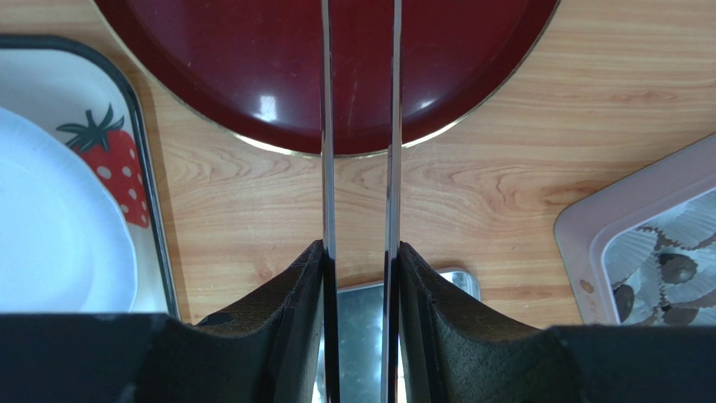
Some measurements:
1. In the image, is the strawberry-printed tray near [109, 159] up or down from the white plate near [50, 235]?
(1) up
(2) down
1
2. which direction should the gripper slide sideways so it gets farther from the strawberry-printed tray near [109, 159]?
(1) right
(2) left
1
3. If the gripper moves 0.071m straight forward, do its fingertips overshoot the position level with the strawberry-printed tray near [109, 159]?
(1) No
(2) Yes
1
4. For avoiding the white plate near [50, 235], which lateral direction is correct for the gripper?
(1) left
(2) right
2
